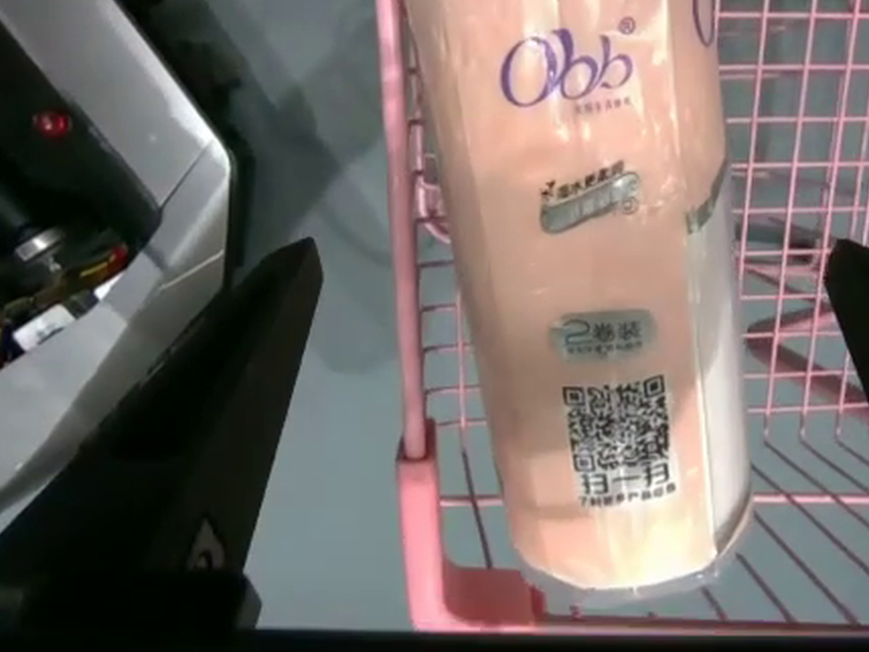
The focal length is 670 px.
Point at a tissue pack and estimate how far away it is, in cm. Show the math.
Position in the image: (586, 227)
Opposite edges: (457, 264), (728, 232)
Size in the image = sqrt((728 - 457)**2 + (264 - 232)**2) = 273 px
True size ~ 7.0 cm
Depth = focal length * true size / size in the image = 670 * 7.0 / 273 = 17.2 cm
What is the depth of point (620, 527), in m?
0.179
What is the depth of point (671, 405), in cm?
17.3
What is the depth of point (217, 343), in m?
0.099
